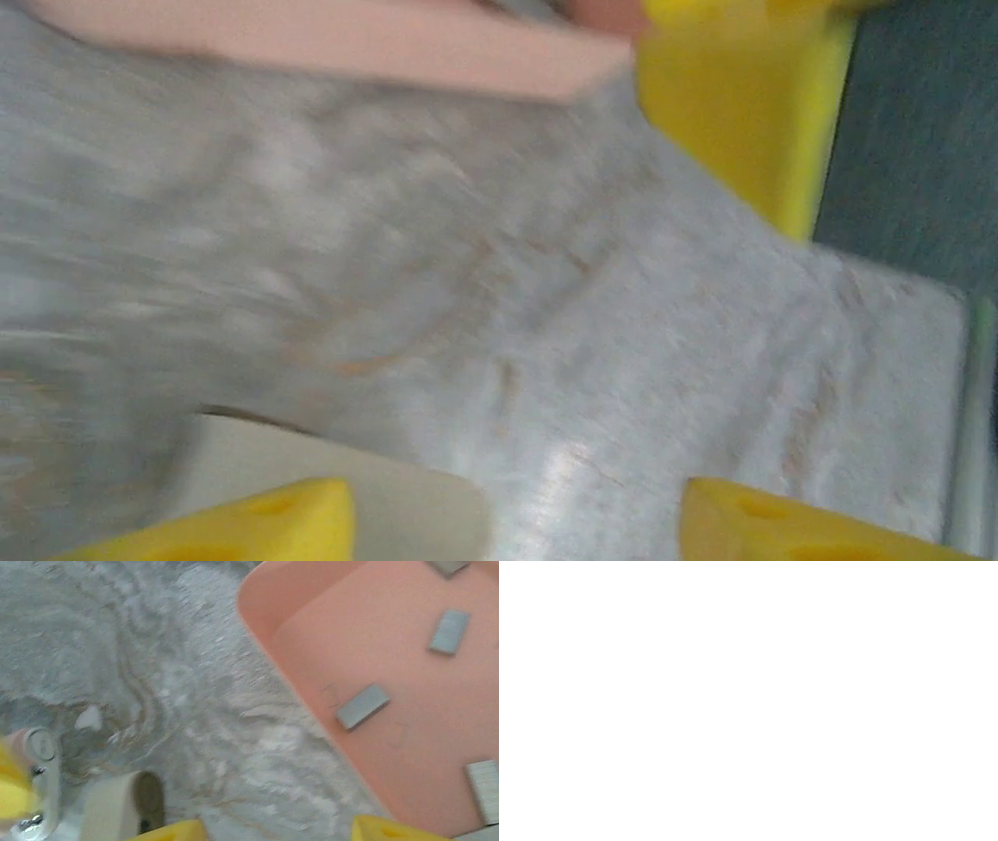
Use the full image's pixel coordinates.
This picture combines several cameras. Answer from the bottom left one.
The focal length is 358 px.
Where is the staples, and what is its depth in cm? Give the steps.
Location: (363, 706)
Edge pixels: (341, 723), (383, 690)
Apparent size = sqrt((383 - 341)^2 + (723 - 690)^2) = 53 px
True size ≈ 2.7 cm
Distance from the camera = focal length * true size / apparent size = 358 * 2.7 / 53 = 18.2 cm
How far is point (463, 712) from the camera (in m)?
0.17
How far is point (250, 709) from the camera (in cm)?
20.5
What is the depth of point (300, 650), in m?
0.21
